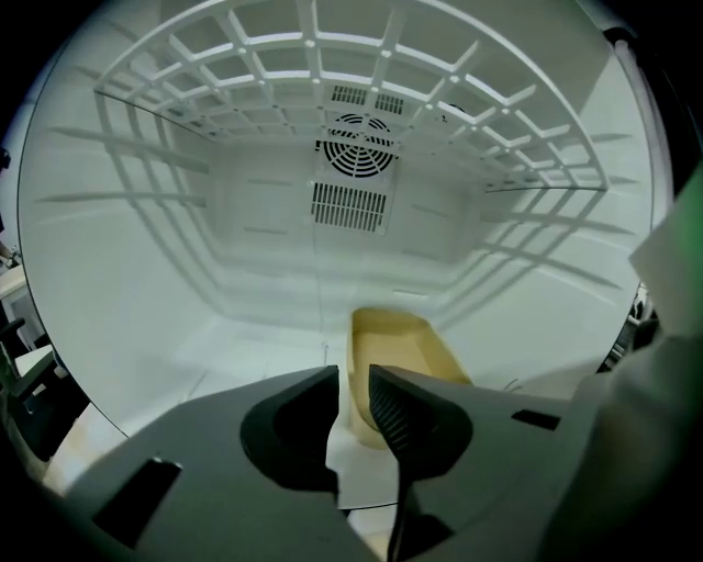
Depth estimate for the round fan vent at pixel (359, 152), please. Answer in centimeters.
16.3 centimeters
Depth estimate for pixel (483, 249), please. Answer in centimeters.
18.2 centimeters
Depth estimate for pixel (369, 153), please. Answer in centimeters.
16.3 centimeters
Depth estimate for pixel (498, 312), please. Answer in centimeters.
15.4 centimeters
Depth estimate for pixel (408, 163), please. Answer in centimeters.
17.8 centimeters
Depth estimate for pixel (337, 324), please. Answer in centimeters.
25.5 centimeters
